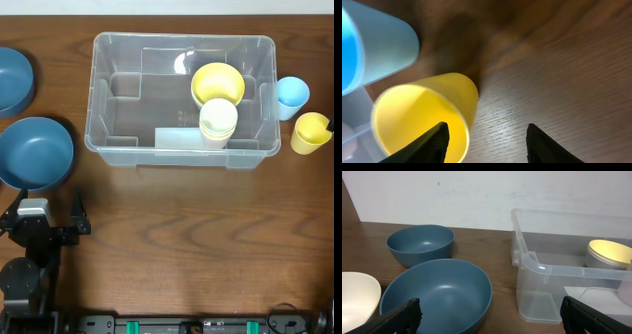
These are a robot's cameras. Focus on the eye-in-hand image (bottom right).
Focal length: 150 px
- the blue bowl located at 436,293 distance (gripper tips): 0.242 meters
